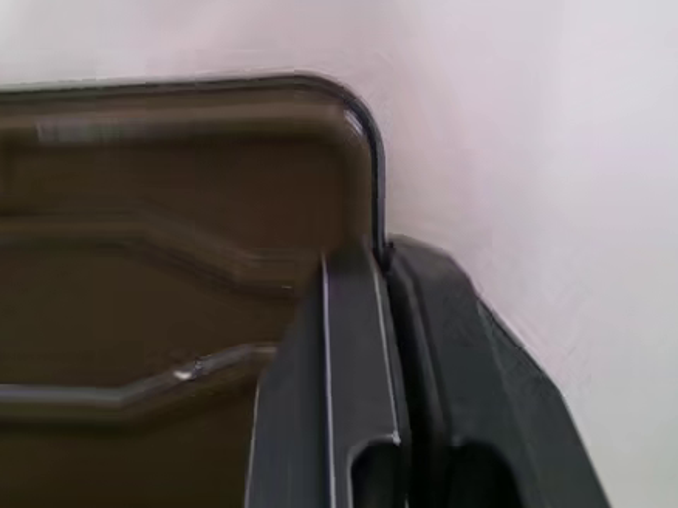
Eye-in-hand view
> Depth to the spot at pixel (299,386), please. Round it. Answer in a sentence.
The depth is 6 cm.
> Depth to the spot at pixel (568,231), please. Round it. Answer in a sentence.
The depth is 11 cm.
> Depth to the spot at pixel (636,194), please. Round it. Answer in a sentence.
The depth is 11 cm.
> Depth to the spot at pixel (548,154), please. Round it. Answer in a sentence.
The depth is 11 cm.
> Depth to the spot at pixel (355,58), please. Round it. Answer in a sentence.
The depth is 11 cm.
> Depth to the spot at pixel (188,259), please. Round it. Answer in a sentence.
The depth is 10 cm.
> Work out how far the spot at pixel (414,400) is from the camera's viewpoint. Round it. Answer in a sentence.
The spot at pixel (414,400) sits about 6 cm away.
